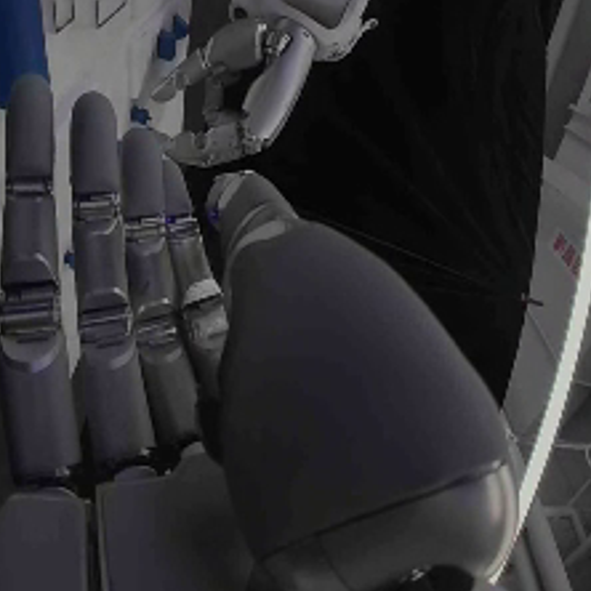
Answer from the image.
[INFO] the spot at pixel 408,200 camera depth (centimeters): 97
[INFO] spatial distance the spot at pixel 405,27 to the spot at pixel 379,118 (centimeters): 24
[INFO] distance camera to the spot at pixel 525,89 (centimeters): 97
[INFO] straight-line distance the spot at pixel 525,89 to the spot at pixel 472,134 (centimeters): 29
[INFO] the spot at pixel 382,145 depth value (centimeters): 93
[INFO] lens-to-spot at pixel 331,78 distance (centimeters): 88
